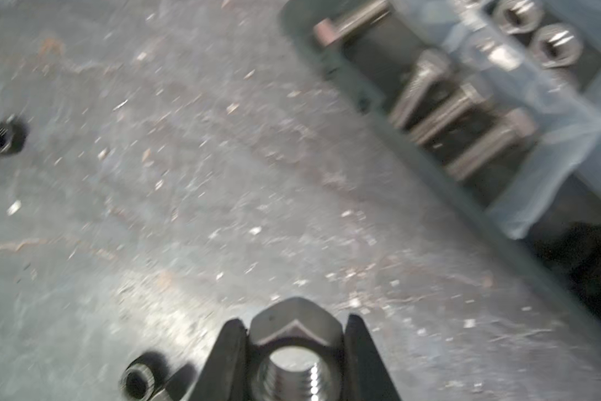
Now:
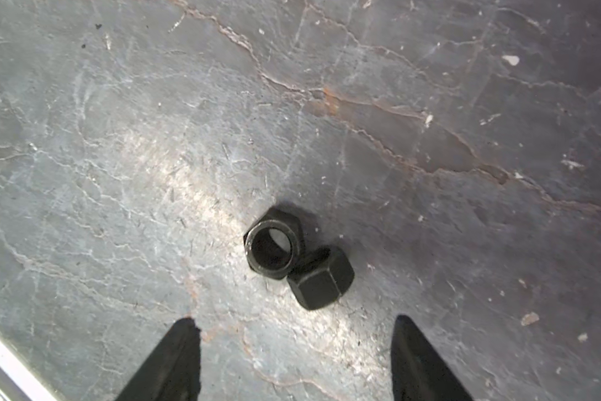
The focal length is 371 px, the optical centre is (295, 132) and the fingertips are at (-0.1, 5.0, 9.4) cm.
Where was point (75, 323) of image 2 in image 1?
out of view
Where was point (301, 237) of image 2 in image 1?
[155, 372]
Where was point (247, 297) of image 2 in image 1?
out of view
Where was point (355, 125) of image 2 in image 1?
[180, 290]
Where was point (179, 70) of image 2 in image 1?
[76, 282]
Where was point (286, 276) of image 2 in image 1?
out of view
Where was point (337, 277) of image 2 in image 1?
[172, 394]
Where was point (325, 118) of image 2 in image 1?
[164, 290]
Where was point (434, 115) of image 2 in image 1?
[221, 273]
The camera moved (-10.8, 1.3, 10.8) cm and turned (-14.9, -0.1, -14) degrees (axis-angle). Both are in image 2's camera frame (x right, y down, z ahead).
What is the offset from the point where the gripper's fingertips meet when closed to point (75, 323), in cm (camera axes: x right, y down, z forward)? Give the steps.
Same point in image 1: out of view, so can't triangulate
Depth by eye ≈ 15.8 cm
Right of the camera ≈ -9.4 cm
Down from the camera ≈ 7.6 cm
Offset = (right, down, depth) - fingertips = (-9.4, 7.6, 15.8) - (-0.1, 5.0, 9.4) = (-9.3, 2.6, 6.4) cm
Would closing now pinch that exact spot? no
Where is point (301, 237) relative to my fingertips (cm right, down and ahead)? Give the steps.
Same point in image 1: (155, 372)
Lens distortion: small
With the camera's turn undone = (155, 372) rotated by (14.9, 0.1, 14) degrees = (133, 219)
Parallax in x = 133 - 301 = -168 px
Pixels from centre = 133 - 295 = -162 px
Depth = (focal length · move right - pixels from centre · move ahead) / parallax = (371 · (-10.8) - (-162) · 10.8) / (-168) = (-4006.8 - (-1749.6)) / (-168) = -2257.2 / (-168) = 13.4 cm
Right of the camera ≈ 0.2 cm
Down from the camera ≈ 3.6 cm
Offset = (right, down, depth) - fingertips = (0.2, 3.6, 13.4) - (-0.1, 5.0, 9.4) = (0.3, -1.4, 4.0) cm
Would closing now pinch that exact spot? no
